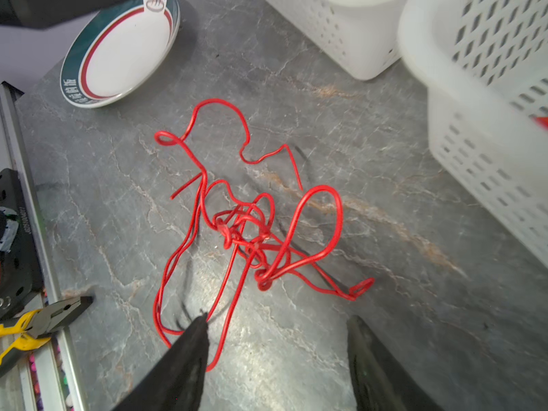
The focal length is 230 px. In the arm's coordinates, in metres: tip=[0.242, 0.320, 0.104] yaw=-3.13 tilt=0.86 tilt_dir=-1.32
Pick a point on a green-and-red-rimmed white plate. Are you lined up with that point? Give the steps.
Green-and-red-rimmed white plate: at (121, 46)
Going straight down, the gripper lands at: (306, 311)
Error right in the picture ≈ -0.262 m
Error up in the picture ≈ 0.342 m
Picture right, in the arm's axes = (cos(yaw), sin(yaw)) = (cos(-3.13), sin(-3.13)) = (-1.000, -0.012)
Picture up, in the arm's axes = (-sin(yaw), cos(yaw)) = (0.012, -1.000)
Move = error right · picture right + error up · picture up = -0.262 · (-1.000, -0.012) + 0.342 · (0.012, -1.000) = (0.266, -0.339) m
Goal = tip + move = (0.242, 0.320) + (0.266, -0.339) = (0.508, -0.019) m
Distance to move = √(0.266² + (-0.339)²) = 0.431 m
Lined up (within 0.02 m)? 0.431 ≥ 0.02, so no
